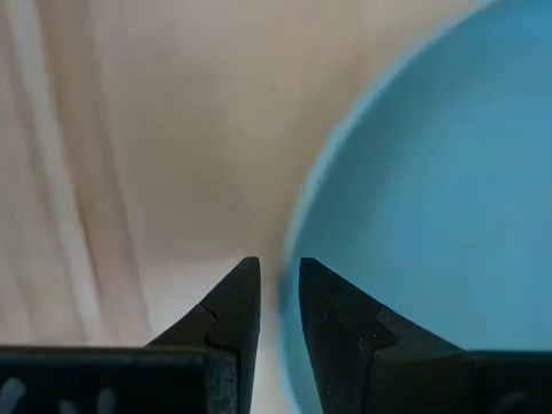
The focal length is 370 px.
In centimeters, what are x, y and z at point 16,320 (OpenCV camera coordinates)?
(-7.9, 3.5, 10.7)

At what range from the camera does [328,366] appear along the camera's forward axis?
0.08 m

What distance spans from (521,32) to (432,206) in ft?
0.21

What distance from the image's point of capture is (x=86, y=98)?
3.91 inches

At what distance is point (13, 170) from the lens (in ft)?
0.32

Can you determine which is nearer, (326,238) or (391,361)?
(391,361)

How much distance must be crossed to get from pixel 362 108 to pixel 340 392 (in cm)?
8.6

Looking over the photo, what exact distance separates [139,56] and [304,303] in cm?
8.0

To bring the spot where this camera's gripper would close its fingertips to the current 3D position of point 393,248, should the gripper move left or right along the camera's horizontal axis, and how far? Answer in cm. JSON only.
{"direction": "right", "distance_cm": 4.0}

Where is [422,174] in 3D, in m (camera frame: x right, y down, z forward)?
(0.050, -0.011, 0.133)

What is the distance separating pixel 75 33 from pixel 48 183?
0.04 meters

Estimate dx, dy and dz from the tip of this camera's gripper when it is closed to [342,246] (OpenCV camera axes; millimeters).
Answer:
(20, -6, 21)

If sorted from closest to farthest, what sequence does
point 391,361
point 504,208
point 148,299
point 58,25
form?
point 391,361
point 58,25
point 148,299
point 504,208

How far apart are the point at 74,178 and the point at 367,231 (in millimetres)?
96

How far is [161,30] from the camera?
0.331 ft

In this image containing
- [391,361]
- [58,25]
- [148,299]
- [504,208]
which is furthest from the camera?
[504,208]

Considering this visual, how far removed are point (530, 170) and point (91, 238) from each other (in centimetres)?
15.5

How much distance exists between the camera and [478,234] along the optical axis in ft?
0.47

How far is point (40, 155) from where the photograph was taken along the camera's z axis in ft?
0.33

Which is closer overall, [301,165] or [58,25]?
[58,25]

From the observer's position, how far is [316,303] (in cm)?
8.6

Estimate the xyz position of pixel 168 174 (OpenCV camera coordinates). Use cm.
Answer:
(-3.3, -1.0, 11.1)

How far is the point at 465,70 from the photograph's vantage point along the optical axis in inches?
5.02

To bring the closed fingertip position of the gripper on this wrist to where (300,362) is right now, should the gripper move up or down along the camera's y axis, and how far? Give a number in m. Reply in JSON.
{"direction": "down", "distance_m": 0.039}

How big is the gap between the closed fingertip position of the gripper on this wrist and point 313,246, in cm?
2.3

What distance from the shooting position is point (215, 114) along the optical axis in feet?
0.36

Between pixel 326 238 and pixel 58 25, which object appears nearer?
pixel 58 25
